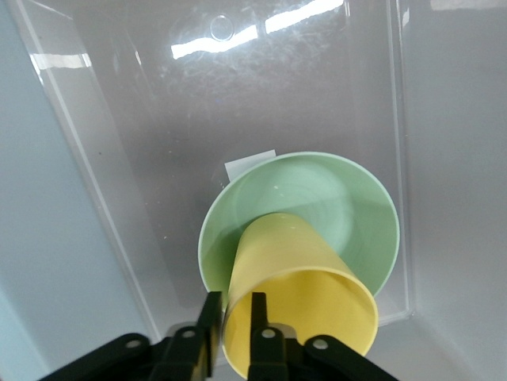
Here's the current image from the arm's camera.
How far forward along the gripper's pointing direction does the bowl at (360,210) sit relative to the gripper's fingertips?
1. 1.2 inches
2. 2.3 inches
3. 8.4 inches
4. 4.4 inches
2. 2.3 inches

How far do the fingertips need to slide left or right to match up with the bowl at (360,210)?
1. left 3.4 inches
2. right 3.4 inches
2. right 3.4 inches

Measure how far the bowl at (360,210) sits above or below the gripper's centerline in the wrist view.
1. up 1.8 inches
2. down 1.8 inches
1. up 1.8 inches

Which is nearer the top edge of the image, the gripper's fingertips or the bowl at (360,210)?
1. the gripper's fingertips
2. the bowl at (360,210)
2. the bowl at (360,210)

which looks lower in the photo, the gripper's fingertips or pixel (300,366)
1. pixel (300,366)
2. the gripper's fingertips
1. pixel (300,366)

